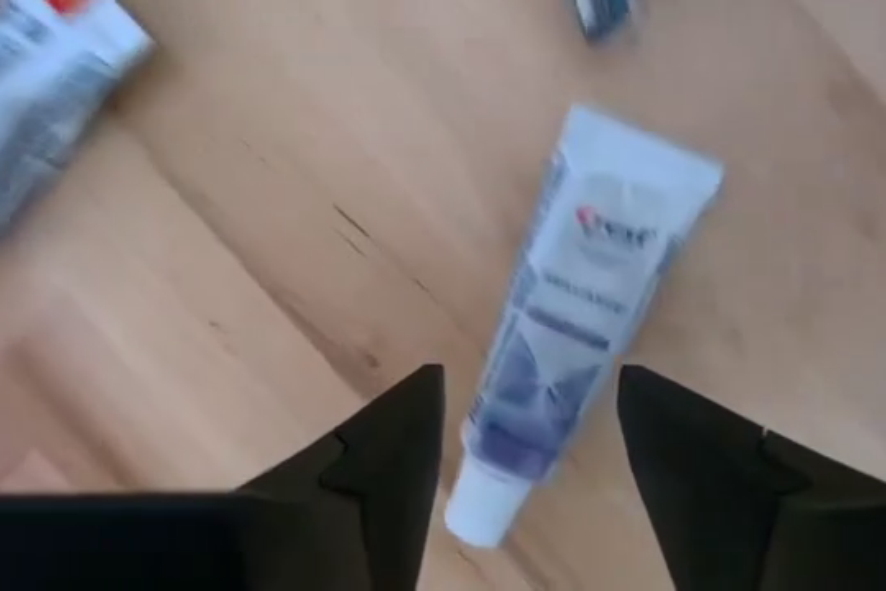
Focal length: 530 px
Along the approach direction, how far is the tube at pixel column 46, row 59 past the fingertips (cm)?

Roughly 4.5 cm ahead of the tips.

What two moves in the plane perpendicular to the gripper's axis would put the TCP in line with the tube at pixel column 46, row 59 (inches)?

It's 4.7 in left and 2.6 in up in the gripper's frame.

